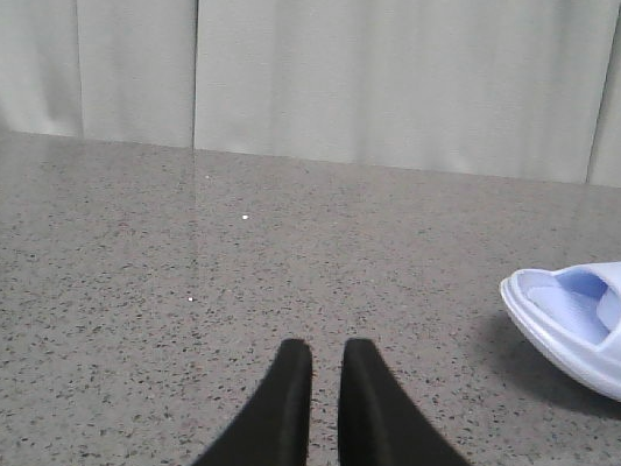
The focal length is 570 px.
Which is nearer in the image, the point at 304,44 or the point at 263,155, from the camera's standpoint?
the point at 304,44

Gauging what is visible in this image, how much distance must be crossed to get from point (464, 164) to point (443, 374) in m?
0.395

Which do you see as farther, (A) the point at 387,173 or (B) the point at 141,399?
(A) the point at 387,173

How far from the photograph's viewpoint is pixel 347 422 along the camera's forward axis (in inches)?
3.92

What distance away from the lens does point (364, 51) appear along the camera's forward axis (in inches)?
23.50

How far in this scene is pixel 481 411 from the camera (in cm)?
26.2

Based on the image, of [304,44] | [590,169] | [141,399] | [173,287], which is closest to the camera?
[141,399]

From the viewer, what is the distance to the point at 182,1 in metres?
0.581

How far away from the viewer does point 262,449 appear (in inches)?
2.96

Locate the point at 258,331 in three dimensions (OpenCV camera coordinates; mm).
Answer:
(-28, 53, 310)

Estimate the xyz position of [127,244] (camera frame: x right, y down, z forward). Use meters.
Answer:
(-0.125, 0.007, 0.399)

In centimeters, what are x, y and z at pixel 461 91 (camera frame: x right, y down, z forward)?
(16.2, -15.2, 60.8)

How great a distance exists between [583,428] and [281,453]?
0.229 m

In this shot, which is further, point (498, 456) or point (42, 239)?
point (42, 239)

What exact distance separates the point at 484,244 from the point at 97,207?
0.996 ft

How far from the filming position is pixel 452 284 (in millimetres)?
377

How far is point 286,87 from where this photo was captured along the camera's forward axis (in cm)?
60.6

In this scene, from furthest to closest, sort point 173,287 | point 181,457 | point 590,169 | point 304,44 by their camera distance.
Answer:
point 590,169, point 304,44, point 173,287, point 181,457

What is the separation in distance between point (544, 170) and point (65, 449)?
0.561m

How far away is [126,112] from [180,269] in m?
0.322

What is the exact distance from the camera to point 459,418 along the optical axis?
0.840ft

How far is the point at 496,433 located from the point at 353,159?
0.426m

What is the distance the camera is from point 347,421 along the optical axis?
0.100 m
